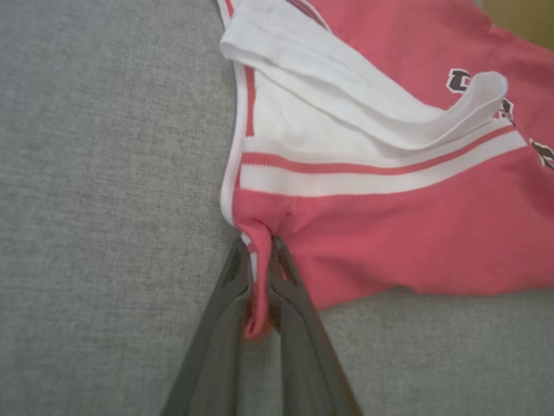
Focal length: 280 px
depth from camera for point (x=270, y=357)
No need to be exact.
92 mm
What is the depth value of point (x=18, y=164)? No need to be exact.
78 mm
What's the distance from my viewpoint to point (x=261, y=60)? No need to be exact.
116 mm
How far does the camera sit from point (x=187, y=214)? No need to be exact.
94 mm
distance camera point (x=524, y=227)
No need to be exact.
147 mm
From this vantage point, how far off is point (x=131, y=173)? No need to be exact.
91 mm
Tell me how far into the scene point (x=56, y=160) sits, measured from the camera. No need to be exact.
83 mm
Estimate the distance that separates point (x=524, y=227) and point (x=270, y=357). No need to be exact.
146 mm
